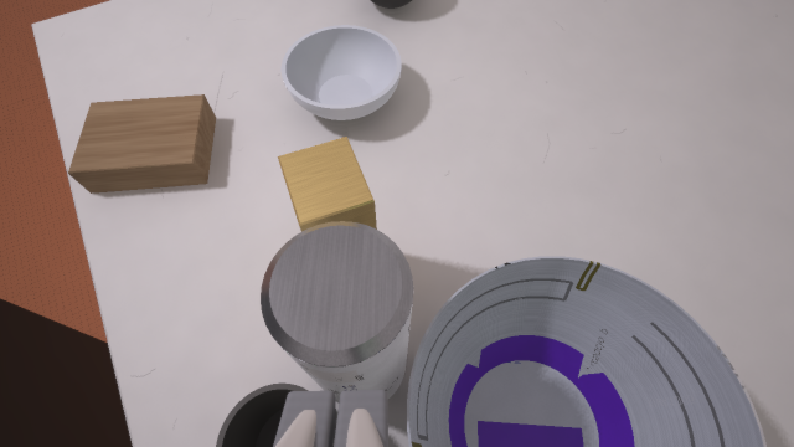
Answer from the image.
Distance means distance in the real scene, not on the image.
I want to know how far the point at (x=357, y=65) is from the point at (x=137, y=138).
18.4 centimeters
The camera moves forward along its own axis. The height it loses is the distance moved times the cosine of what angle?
29 degrees
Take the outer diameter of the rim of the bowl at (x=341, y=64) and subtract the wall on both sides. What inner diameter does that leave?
8.8 centimeters
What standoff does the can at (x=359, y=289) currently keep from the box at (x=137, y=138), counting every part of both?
15.3 centimeters
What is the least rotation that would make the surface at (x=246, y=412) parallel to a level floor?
88 degrees
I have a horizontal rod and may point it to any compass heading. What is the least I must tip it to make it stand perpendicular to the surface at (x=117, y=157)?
90 degrees
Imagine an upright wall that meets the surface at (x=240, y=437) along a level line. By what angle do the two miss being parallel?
2 degrees
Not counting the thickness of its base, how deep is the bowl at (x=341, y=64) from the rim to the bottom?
3.1 centimeters
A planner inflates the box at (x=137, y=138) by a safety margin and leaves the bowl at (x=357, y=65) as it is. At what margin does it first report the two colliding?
6.2 centimeters
